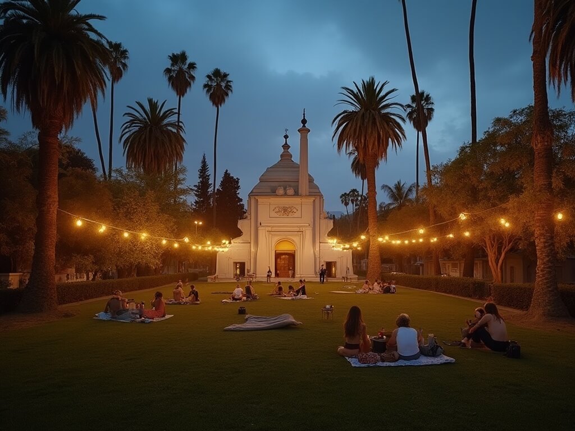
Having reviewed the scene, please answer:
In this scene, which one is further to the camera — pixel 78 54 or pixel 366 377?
pixel 78 54

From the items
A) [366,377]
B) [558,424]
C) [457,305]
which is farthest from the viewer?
[457,305]

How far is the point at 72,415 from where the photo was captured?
649 cm

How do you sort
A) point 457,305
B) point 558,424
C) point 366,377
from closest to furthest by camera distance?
point 558,424
point 366,377
point 457,305

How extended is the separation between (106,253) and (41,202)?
1357 cm

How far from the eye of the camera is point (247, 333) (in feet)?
45.3

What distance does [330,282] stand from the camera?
47906 mm

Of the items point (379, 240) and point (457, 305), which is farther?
point (379, 240)

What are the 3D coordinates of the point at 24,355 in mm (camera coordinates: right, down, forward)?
(-5907, 3146, 10820)

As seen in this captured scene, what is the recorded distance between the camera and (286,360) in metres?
10.1

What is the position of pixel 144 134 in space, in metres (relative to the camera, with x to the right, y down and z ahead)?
(-13.75, -7.72, 46.19)

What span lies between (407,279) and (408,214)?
1197 cm

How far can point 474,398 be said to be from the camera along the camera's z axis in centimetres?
725

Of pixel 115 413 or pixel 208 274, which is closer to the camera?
pixel 115 413

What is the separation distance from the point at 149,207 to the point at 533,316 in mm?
29030

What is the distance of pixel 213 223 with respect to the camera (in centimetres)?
6469

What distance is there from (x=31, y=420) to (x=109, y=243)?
2747 centimetres

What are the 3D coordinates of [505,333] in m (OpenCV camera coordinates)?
(4.96, 2.70, 10.99)

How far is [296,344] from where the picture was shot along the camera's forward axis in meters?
11.9

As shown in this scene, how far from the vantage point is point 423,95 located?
5331cm

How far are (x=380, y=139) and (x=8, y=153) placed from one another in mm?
25479

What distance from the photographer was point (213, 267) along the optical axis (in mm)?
72688

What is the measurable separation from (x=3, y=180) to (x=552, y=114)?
27.1m
